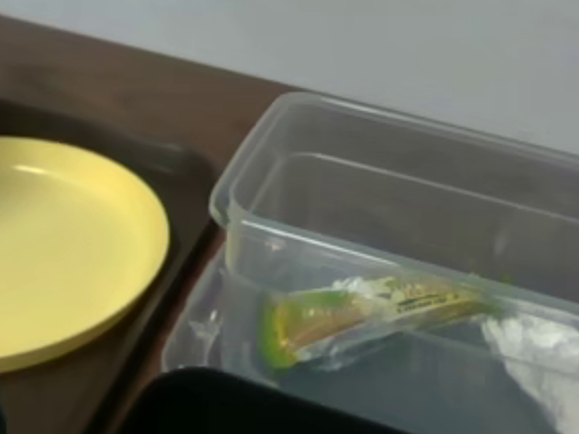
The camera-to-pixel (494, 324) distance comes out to 26.6 cm.
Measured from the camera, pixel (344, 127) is 34.8 cm away.
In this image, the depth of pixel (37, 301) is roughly 33.4 cm.
